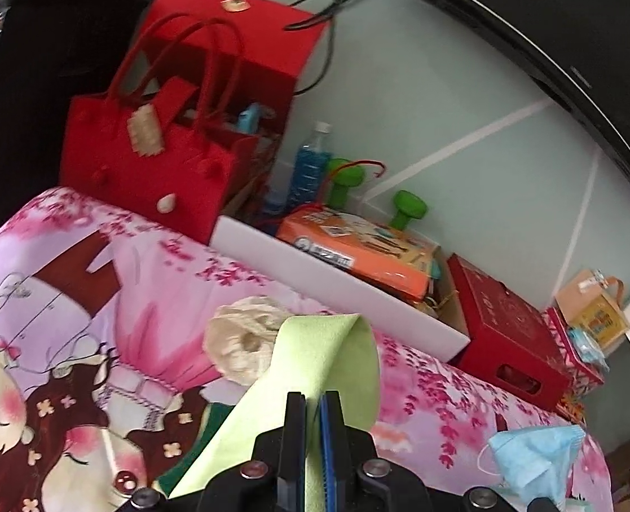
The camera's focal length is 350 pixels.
| the spot at pixel x=209, y=193/the mask @ x=535, y=459 farther from lens | The spot at pixel x=209, y=193 |
| nearest to cam (the spot at pixel x=419, y=510|the bed @ x=26, y=276) | The spot at pixel x=419, y=510 |
| more distant of the light green cloth @ x=309, y=360 / the red felt bag @ x=139, y=163 | The red felt bag |
| deeper object, the spot at pixel x=333, y=252 vs the spot at pixel x=215, y=173 | The spot at pixel x=333, y=252 |
| d(the mask @ x=535, y=459, the red felt bag @ x=139, y=163) | 20.7 inches |
| measured distance the bed @ x=26, y=276 to the light green cloth @ x=309, y=360 | 11.5 inches |
| the spot at pixel x=158, y=145 distance from viewpoint | 16.2 inches |
| the spot at pixel x=172, y=190 range from camera | 17.4 inches |
